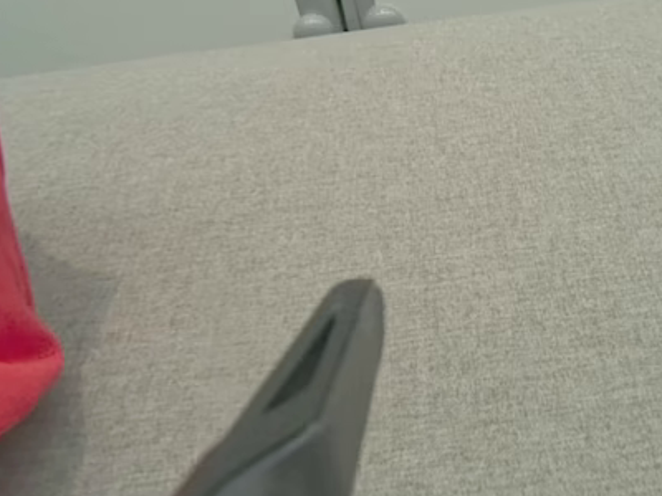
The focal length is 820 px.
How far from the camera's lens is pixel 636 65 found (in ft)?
1.135

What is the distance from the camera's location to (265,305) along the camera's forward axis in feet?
0.874

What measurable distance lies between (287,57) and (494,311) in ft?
0.793

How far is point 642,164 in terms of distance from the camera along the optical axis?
28.4 centimetres

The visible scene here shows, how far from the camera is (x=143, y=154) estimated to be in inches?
14.25

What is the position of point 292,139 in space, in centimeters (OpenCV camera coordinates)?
(-1.4, -4.4, 34.7)

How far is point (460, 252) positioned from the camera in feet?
0.875

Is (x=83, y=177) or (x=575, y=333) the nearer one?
(x=575, y=333)

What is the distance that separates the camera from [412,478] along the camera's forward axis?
0.678 feet

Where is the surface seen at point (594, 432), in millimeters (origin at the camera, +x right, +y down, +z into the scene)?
(67, 48, 203)

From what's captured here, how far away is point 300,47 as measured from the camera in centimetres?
45.3

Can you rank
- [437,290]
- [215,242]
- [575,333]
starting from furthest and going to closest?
[215,242] → [437,290] → [575,333]

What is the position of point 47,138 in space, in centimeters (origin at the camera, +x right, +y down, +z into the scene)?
(-12.2, -4.9, 39.6)

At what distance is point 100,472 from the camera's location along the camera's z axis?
0.762 feet

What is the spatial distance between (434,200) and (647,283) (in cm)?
8.4

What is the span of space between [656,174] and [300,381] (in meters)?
0.221

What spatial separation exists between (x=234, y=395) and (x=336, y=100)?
0.560 feet

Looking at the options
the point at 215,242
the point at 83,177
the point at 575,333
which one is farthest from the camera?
the point at 83,177

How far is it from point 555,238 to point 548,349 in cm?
4.8

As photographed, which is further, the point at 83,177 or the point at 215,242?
the point at 83,177

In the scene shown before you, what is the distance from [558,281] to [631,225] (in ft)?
0.119

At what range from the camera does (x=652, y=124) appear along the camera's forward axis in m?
0.303
